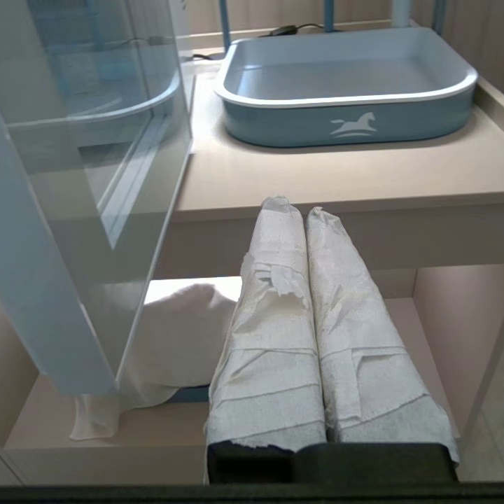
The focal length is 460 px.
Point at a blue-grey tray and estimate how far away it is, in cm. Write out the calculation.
Position in the image: (350, 113)
Edge pixels: (220, 96), (476, 79)
Span in pixels = √((476 − 220)² + (96 − 79)²) = 257 px
Physical span ≈ 31.9 cm
Distance from the camera = focal length × physical span / span in pixels = 460 × 31.9 / 257 = 57.1 cm
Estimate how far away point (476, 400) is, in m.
0.705
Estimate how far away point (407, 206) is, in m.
0.471
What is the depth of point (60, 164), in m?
0.226
